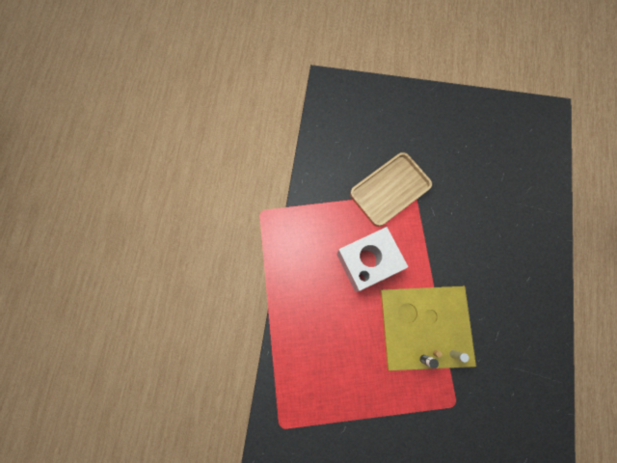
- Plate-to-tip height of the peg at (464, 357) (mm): 49
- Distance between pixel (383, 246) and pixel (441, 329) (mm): 199
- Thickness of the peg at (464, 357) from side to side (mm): 15
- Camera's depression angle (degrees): 77
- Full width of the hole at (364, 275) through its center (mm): 21
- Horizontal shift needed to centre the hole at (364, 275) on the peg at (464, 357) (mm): 225
